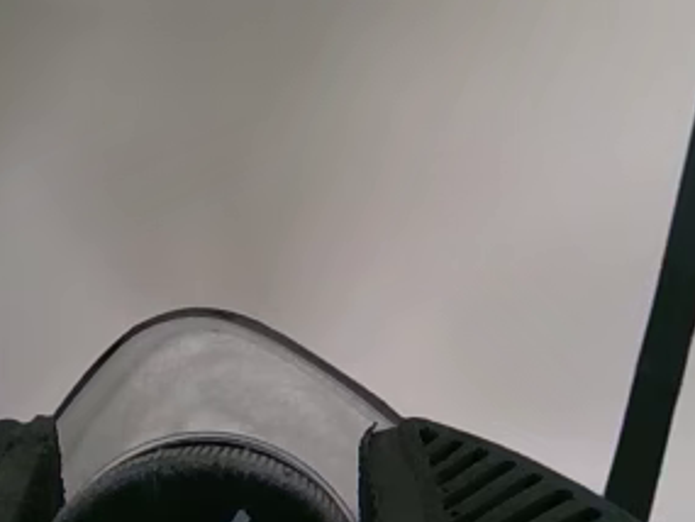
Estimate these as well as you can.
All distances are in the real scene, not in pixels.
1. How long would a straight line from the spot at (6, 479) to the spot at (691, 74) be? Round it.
about 38 centimeters
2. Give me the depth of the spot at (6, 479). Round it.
about 10 centimeters
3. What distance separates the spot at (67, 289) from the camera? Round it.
about 38 centimeters
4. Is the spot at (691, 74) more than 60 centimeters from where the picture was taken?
no
